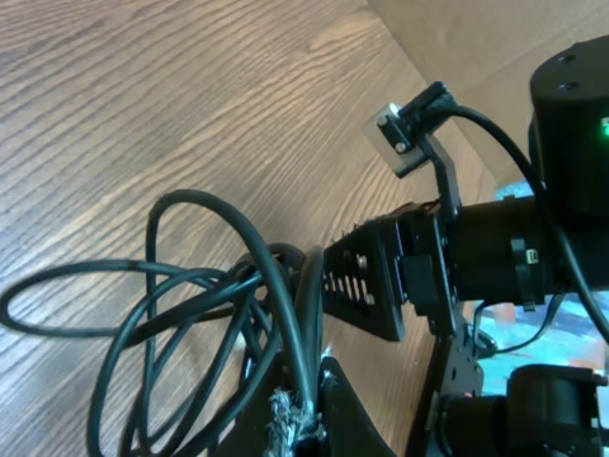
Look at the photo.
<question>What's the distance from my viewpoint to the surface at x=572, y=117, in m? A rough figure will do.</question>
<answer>0.17 m from the camera.</answer>
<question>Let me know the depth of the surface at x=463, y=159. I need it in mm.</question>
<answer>About 765 mm.</answer>
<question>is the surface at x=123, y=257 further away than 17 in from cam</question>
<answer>no</answer>
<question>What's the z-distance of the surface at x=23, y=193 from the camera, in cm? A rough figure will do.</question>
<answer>The surface at x=23, y=193 sits about 27 cm away.</answer>
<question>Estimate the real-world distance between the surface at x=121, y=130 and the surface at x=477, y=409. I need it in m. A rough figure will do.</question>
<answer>Approximately 0.40 m.</answer>
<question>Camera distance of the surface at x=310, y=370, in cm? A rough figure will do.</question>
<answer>I'd say 8 cm.</answer>
